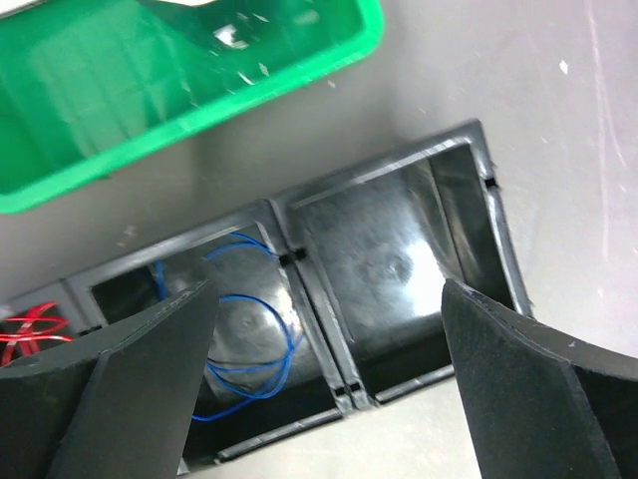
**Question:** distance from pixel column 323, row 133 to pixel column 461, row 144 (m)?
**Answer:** 0.105 meters

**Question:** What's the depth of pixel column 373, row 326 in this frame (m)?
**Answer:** 0.312 meters

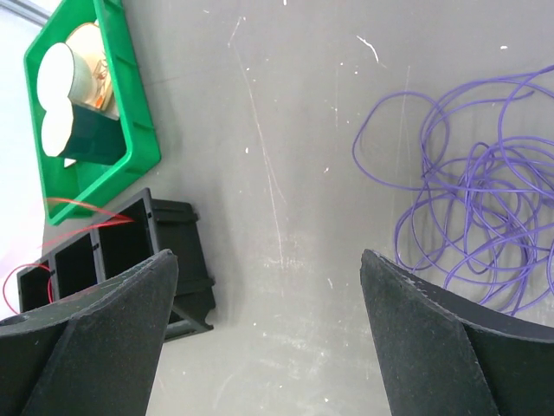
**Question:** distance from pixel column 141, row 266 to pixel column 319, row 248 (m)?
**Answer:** 0.263 meters

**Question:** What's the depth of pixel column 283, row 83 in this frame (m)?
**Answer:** 0.405 meters

